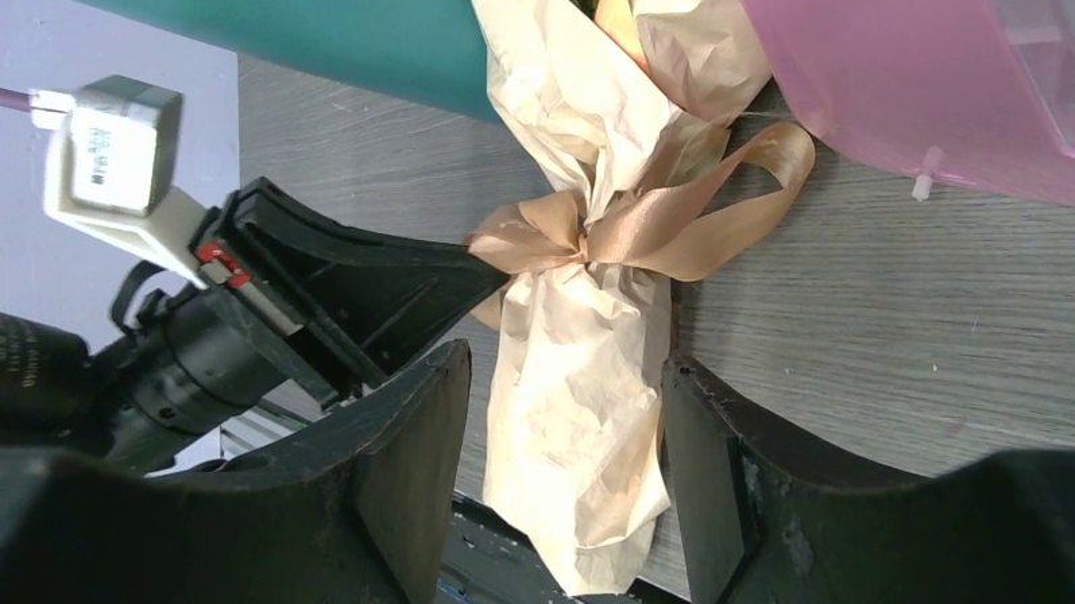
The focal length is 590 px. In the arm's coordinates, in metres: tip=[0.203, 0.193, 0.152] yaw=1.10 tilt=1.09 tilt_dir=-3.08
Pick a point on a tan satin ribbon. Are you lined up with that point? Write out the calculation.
Tan satin ribbon: pixel (653, 236)
Going straight down, the gripper lands at: (792, 330)
Error right in the image: about -0.021 m
Error up in the image: about 0.037 m
Image right, in the arm's axes = (cos(yaw), sin(yaw)) = (cos(1.10), sin(1.10)) = (0.454, 0.891)
Image up, in the arm's axes = (-sin(yaw), cos(yaw)) = (-0.891, 0.454)
Move = error right * image right + error up * image up = -0.021 * (0.454, 0.891) + 0.037 * (-0.891, 0.454) = (-0.043, -0.002) m
Goal = tip + move = (0.203, 0.193) + (-0.043, -0.002) = (0.160, 0.191) m
Distance to move = sqrt((-0.043)^2 + (-0.002)^2) = 0.043 m
Lined up (within 0.02 m)? 0.043 >= 0.02, so no
